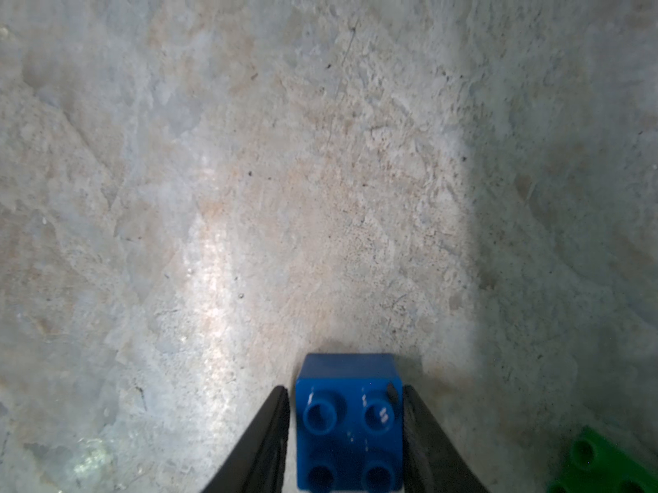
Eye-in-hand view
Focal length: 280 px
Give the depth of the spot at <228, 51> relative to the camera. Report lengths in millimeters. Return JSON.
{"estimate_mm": 98}
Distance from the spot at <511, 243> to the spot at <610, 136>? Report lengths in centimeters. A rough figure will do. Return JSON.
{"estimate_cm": 5}
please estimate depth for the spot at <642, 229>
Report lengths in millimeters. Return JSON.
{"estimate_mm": 92}
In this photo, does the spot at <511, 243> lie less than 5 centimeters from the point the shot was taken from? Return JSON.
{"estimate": false}
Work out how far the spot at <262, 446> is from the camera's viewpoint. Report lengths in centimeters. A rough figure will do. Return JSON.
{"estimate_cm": 7}
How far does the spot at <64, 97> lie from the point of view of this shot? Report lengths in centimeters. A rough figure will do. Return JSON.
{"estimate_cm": 11}
